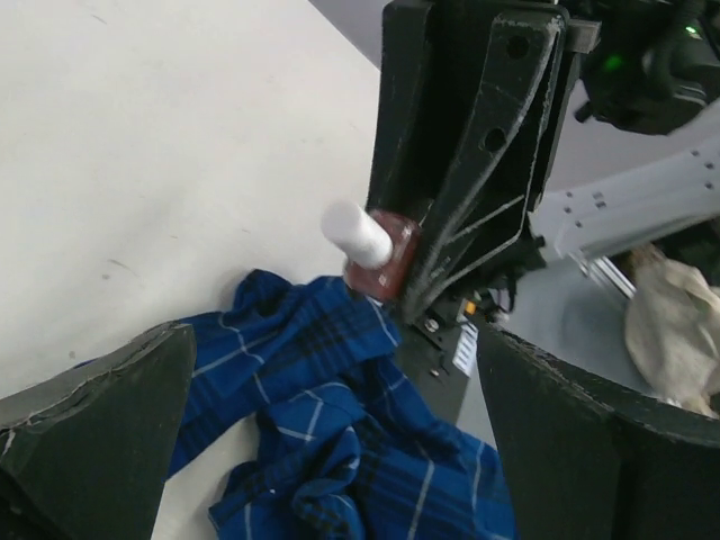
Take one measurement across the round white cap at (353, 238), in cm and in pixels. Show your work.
Real size ≈ 1.5 cm
Edge pixels: (342, 250), (373, 218)
Size in the image = √((373 - 342)² + (250 - 218)²) = 45 px
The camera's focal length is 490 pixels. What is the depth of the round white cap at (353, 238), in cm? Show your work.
Depth = focal length · real size / size in the image = 490 · 1.5 / 45 = 16.3 cm
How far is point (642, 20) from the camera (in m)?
0.246
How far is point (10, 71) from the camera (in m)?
0.417
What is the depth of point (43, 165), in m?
0.404
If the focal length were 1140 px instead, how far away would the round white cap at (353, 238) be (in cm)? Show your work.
Depth = focal length · real size / size in the image = 1140 · 1.5 / 45 = 38.0 cm
